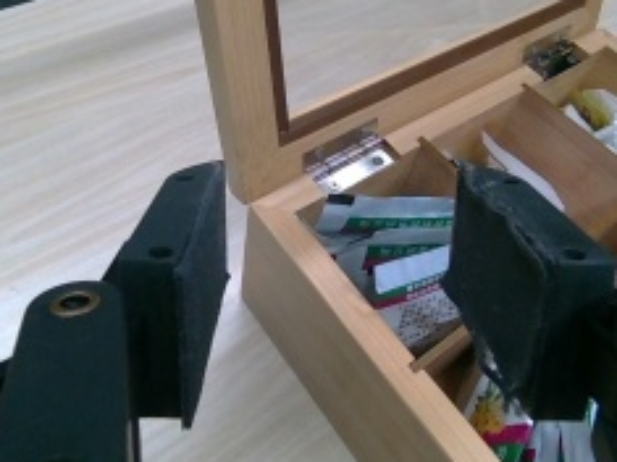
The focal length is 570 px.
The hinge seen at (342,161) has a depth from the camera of 22.8 centimeters.
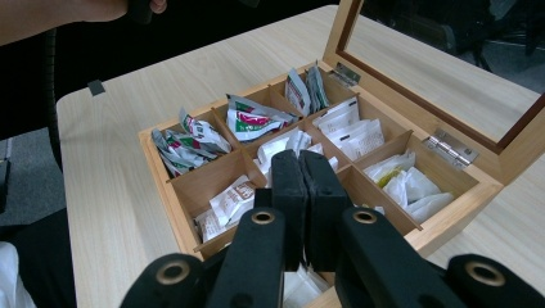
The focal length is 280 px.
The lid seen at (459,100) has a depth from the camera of 23.5 centimeters.
